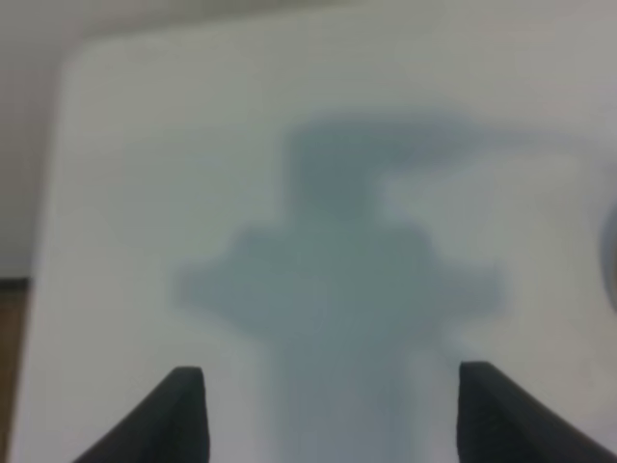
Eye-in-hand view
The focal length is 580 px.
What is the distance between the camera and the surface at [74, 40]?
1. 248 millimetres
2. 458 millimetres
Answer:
2
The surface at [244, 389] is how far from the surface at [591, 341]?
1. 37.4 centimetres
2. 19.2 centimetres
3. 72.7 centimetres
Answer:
2
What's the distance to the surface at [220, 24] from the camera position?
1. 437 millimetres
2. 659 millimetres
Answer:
1
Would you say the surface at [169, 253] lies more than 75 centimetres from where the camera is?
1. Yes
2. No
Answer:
2
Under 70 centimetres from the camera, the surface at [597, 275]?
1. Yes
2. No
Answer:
1
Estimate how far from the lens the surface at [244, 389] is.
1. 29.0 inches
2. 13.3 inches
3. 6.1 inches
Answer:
2
